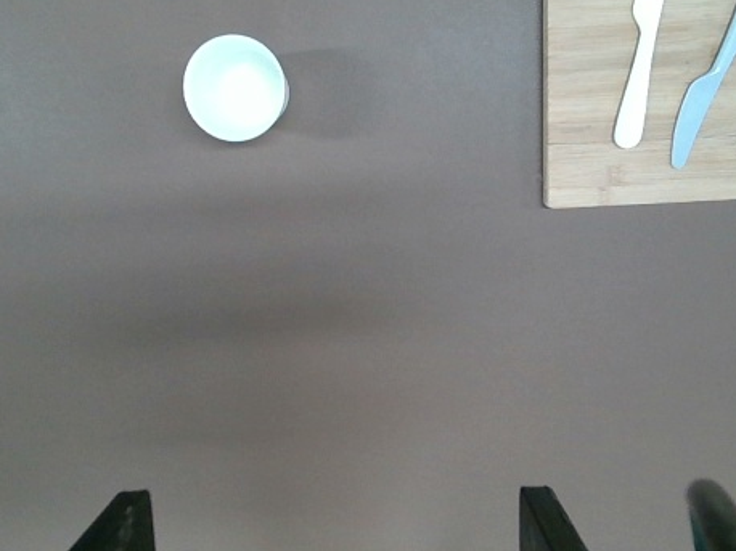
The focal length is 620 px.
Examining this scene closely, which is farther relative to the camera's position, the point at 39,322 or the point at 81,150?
the point at 39,322

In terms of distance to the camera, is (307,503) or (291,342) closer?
(291,342)

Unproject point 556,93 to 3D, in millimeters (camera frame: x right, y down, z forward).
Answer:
(158, -152, 516)

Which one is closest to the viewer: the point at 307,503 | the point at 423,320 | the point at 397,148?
the point at 397,148

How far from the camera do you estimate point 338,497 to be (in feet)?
2.075

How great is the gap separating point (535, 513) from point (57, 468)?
2.090ft

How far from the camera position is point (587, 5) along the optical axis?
1.635 ft

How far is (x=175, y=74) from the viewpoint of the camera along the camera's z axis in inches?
21.16

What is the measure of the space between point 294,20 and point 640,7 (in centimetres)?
28.4

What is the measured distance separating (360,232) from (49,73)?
0.306 m

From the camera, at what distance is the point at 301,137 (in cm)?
54.5

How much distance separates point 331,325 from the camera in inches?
23.09

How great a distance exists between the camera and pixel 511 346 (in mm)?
583

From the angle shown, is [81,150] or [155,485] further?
[155,485]

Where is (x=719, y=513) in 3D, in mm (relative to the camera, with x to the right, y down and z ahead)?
(68, 46, 119)

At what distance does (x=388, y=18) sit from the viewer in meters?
0.517

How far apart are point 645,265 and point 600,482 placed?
8.79 inches

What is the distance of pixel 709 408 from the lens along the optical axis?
1.929 feet

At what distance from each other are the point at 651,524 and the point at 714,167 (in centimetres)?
35.8

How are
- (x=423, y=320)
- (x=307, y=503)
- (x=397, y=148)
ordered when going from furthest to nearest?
(x=307, y=503) → (x=423, y=320) → (x=397, y=148)

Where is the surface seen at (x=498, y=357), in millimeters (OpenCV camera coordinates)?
(124, 77, 586)

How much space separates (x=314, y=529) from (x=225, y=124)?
41.8cm

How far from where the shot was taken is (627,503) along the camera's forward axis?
618 mm
